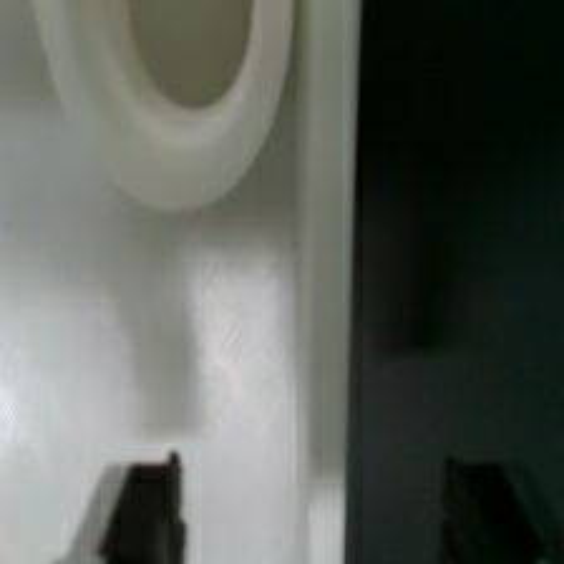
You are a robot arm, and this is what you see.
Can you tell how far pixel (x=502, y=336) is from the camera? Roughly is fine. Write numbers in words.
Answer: Ten centimetres.
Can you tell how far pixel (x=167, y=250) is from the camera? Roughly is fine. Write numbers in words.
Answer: Nine centimetres.
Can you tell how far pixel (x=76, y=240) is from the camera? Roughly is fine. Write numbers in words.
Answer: Nine centimetres.
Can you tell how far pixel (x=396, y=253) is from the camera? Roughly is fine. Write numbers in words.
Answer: Nine centimetres.
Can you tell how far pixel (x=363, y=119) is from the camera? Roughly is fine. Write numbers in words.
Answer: Nine centimetres.
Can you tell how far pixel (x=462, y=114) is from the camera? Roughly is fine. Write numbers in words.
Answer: Nine centimetres.
